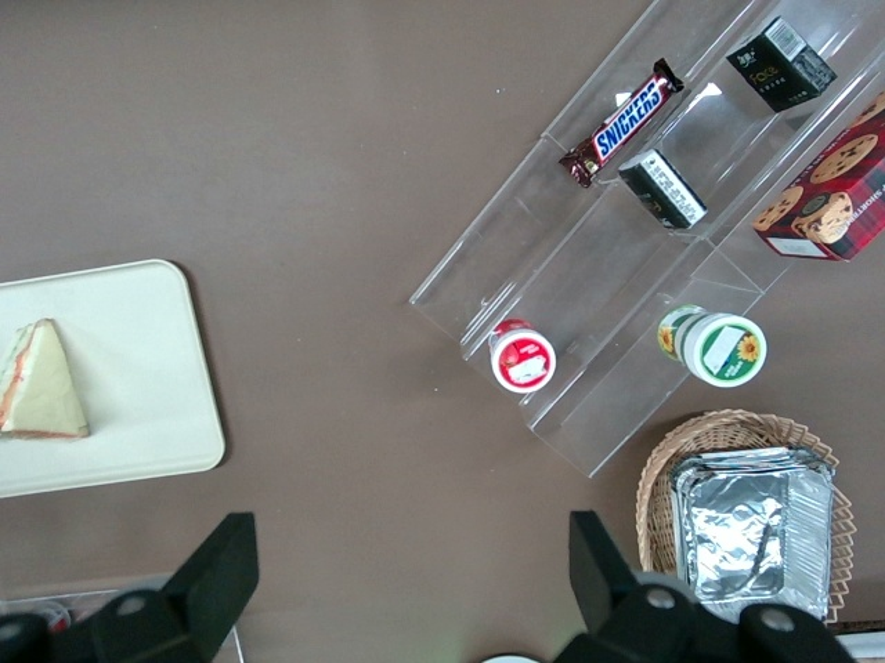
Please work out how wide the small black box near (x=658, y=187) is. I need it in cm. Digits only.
3.7
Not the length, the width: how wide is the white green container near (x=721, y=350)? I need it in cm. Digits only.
4.7
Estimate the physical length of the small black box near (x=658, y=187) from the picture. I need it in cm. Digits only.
7.1
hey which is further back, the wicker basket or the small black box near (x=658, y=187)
wicker basket
